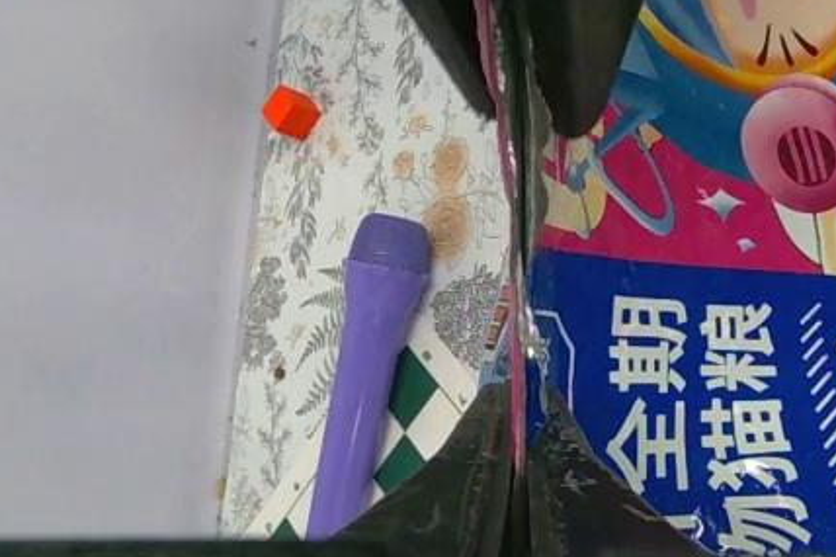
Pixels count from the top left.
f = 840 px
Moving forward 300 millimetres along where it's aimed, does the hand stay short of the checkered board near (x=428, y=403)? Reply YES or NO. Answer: NO.
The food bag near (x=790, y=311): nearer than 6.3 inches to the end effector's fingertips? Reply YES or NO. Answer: YES.
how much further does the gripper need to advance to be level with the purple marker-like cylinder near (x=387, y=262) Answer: I'd say 23.9 centimetres.
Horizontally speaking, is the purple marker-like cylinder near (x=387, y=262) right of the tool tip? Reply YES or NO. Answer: NO.
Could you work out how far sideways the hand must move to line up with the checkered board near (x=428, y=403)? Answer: Should be 5.9 centimetres left.
